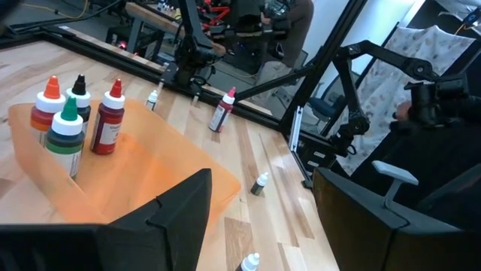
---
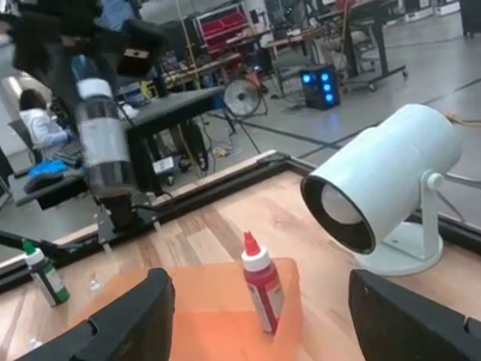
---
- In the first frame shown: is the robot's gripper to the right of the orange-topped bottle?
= Yes
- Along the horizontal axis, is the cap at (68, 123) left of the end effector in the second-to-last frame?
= Yes
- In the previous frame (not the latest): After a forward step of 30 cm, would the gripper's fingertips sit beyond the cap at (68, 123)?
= Yes
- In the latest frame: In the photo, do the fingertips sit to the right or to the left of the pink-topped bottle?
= left
